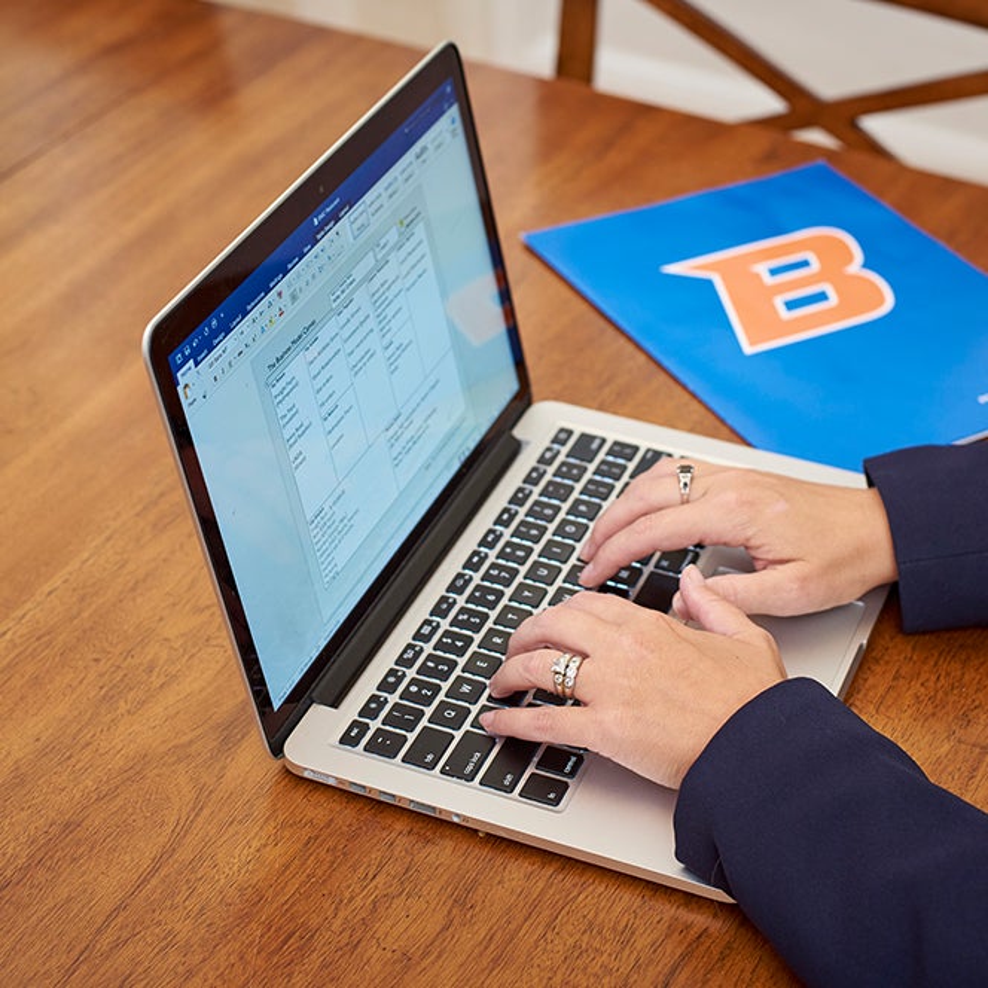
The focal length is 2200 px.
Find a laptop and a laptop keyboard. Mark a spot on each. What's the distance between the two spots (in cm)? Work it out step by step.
Laptop: pixel (417, 491), depth ≈ 109.4 cm
Laptop keyboard: pixel (488, 619), depth ≈ 106.3 cm
Offset across the image ≈ 7.1 cm
Depth offset = 109.4 - 106.3 = 3.1 cm
Total distance = sqrt(offset across the image^2 + depth offset^2) = sqrt(7.1^2 + 3.1^2) = 7.7 cm
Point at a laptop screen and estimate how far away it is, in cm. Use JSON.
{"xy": [350, 381], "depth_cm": 103.4}
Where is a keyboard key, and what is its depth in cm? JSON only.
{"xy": [509, 765], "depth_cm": 99.0}
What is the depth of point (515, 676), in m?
1.00
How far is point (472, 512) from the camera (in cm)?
112.6
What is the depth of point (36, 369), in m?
1.27
